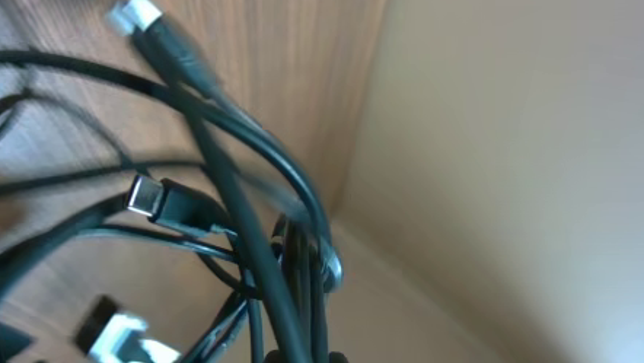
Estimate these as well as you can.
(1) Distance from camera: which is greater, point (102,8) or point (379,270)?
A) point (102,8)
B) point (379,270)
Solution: B)
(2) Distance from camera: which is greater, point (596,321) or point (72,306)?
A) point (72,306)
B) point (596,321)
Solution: B)
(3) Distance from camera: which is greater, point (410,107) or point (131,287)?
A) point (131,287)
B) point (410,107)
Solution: B)
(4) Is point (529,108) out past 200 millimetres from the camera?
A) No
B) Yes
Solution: B)
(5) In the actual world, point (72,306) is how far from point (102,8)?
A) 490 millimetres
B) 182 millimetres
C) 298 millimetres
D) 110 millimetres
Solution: C)
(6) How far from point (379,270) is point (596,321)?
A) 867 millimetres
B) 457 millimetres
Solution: B)
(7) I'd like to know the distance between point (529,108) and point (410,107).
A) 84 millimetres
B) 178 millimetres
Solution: B)
